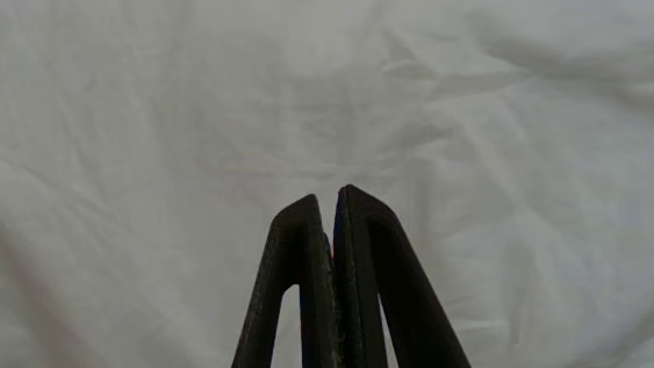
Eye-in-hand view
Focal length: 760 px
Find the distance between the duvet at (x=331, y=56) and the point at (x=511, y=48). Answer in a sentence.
In the real scene, the duvet at (x=331, y=56) and the point at (x=511, y=48) are separated by 9.7cm, point to point.
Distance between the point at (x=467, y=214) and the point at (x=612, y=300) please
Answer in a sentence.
The straight-line distance between the point at (x=467, y=214) and the point at (x=612, y=300) is 8.8cm.
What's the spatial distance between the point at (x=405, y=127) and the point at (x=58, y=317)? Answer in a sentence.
The direct distance between the point at (x=405, y=127) and the point at (x=58, y=317) works out to 23.1cm.
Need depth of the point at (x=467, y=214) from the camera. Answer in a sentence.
The point at (x=467, y=214) appears at a camera distance of 42.6cm.
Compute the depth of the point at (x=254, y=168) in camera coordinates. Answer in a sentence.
The camera is separated from the point at (x=254, y=168) by 42.7cm.
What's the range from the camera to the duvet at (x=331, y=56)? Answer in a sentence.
In camera coordinates, the duvet at (x=331, y=56) has a depth of 42.3cm.
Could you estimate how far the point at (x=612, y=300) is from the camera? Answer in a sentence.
The distance between the camera and the point at (x=612, y=300) comes out to 41.0cm.
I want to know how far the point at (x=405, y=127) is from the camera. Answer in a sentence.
The point at (x=405, y=127) lies at roughly 42.1cm from the camera.
